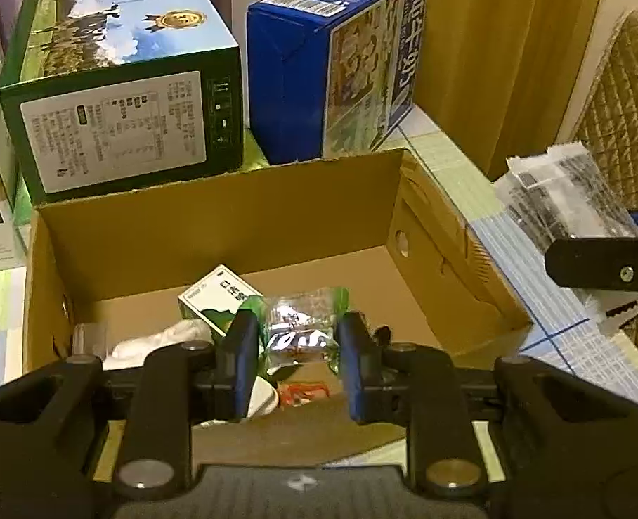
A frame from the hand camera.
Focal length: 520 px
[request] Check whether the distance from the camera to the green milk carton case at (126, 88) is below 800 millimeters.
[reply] Yes.
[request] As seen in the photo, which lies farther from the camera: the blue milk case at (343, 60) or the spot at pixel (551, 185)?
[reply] The blue milk case at (343, 60).
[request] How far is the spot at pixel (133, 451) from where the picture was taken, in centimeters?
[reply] Around 6.8 centimeters.
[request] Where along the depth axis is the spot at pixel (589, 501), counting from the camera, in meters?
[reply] Around 0.054 meters.
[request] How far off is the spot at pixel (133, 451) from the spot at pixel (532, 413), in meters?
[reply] Around 0.061 meters.
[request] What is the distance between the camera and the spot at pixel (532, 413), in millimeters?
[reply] Around 78 millimeters.
